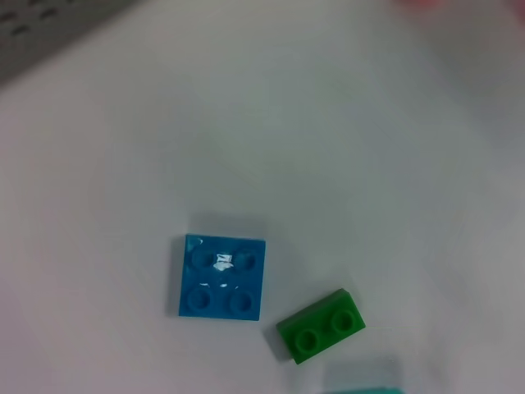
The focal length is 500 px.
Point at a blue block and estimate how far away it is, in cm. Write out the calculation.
Pixel: (222, 277)
Endpoints: (218, 318), (224, 236)
Span in pixels = √((224 − 218)² + (318 − 236)²) = 82 px
Actual span ≈ 3.1 cm
Depth = focal length × actual span ÷ span in pixels = 500 × 3.1 ÷ 82 = 18.9 cm
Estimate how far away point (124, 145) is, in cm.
19.5
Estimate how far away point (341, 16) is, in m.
0.205
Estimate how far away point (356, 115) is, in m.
0.205
